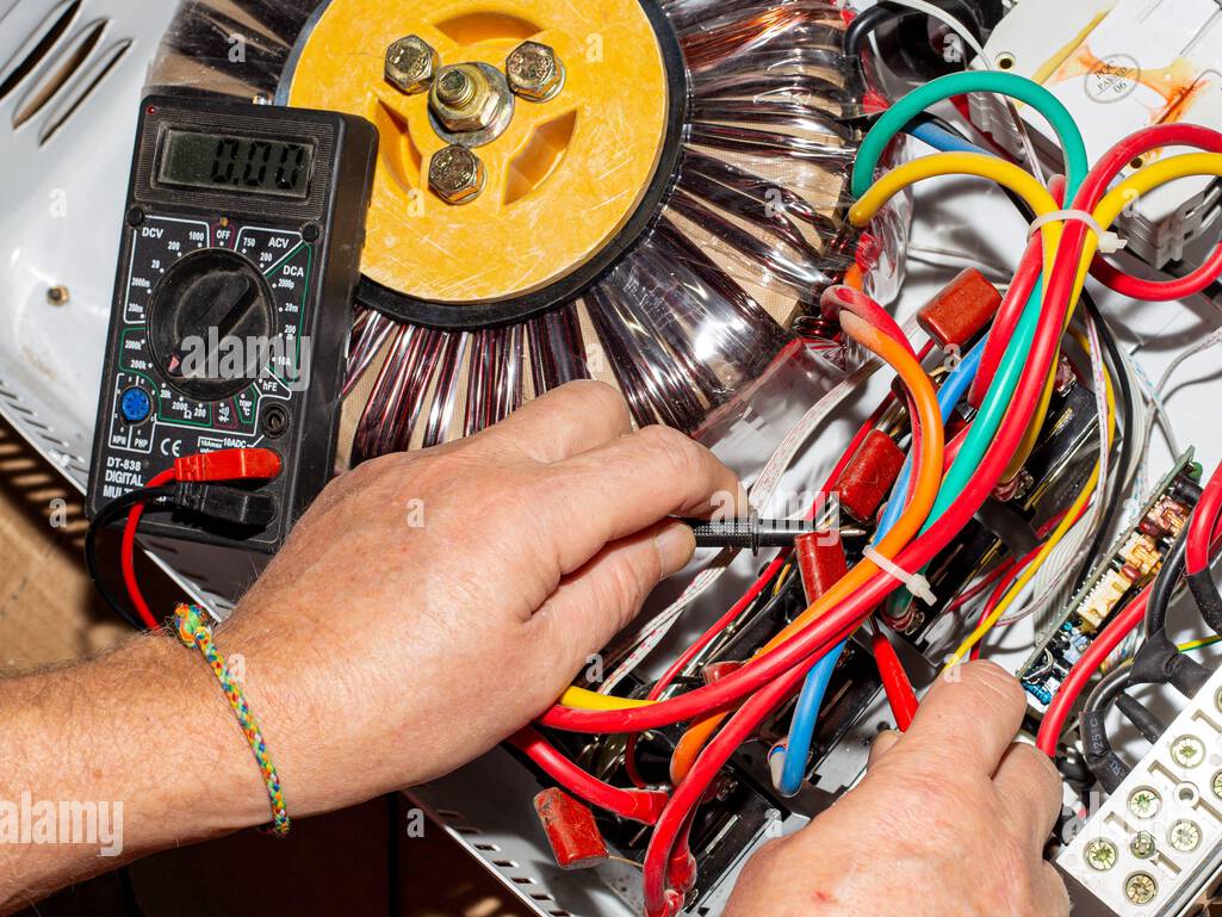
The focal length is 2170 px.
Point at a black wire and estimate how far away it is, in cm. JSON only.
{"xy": [391, 914], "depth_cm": 79.6}
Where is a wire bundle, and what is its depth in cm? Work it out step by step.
Location: (974, 450)
Opposite edges: (645, 897), (1215, 134)
Size in pixels = sqrt((1215 - 645)^2 + (897 - 134)^2) = 952 px
Real size ≈ 26.8 cm
Depth = focal length * real size / size in pixels = 2170 * 26.8 / 952 = 61.1 cm
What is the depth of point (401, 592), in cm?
58.1
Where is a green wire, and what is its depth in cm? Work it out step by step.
Location: (1034, 301)
Opposite edges: (944, 512), (978, 72)
Size in pixels = sqrt((978 - 944)^2 + (512 - 72)^2) = 441 px
Real size ≈ 12.8 cm
Depth = focal length * real size / size in pixels = 2170 * 12.8 / 441 = 63.0 cm
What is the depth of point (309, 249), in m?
0.633
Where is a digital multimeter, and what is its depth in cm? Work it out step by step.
Location: (233, 299)
Opposite edges: (190, 538), (267, 107)
Size in pixels = sqrt((267 - 190)^2 + (538 - 107)^2) = 438 px
Real size ≈ 12.8 cm
Depth = focal length * real size / size in pixels = 2170 * 12.8 / 438 = 63.4 cm
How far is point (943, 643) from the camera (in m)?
0.677
